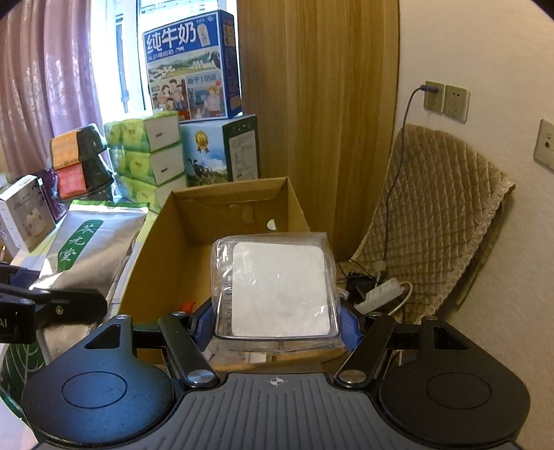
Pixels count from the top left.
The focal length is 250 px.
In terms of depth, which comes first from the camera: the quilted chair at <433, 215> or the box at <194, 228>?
the box

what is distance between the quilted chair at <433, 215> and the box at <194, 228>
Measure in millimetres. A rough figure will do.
561 mm

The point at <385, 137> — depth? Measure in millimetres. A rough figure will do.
777 mm

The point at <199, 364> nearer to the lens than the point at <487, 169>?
yes

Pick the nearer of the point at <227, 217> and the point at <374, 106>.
the point at <227, 217>

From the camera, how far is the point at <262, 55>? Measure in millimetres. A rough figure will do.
570 mm

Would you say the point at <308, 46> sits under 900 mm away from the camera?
yes

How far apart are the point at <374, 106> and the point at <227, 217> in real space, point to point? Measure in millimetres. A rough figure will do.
601 mm

